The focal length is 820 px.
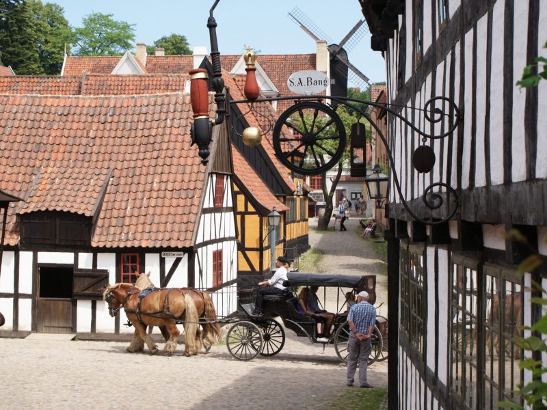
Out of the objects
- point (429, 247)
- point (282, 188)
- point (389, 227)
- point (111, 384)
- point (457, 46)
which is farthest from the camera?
point (282, 188)

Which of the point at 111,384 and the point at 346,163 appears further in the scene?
the point at 346,163

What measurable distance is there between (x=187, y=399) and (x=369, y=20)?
6481 millimetres

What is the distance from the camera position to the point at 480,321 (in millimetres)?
5376

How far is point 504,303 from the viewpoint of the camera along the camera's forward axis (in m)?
4.73

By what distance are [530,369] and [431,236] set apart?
438 cm

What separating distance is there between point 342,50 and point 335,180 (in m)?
9.00

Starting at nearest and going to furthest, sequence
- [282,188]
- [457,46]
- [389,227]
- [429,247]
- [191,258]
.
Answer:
[457,46] < [429,247] < [389,227] < [191,258] < [282,188]

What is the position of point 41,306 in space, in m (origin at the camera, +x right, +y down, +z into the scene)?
(-5.72, 2.50, 20.17)

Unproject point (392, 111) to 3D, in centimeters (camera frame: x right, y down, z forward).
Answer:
(91, -71, 628)

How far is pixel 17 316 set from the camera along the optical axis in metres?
20.2

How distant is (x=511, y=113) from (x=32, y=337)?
17.6 m

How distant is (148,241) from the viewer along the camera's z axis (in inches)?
761

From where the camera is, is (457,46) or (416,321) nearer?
(457,46)

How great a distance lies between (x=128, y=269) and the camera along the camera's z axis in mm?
19863

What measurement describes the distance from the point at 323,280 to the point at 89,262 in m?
6.21

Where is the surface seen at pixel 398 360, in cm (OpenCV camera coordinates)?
(170, 211, 1112)

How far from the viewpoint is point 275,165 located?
31.1 meters

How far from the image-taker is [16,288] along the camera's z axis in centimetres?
2015

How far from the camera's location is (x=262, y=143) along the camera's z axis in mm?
30452

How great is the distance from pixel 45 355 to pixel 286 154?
11.5 meters

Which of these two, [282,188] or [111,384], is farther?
[282,188]

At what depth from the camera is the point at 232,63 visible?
5105cm
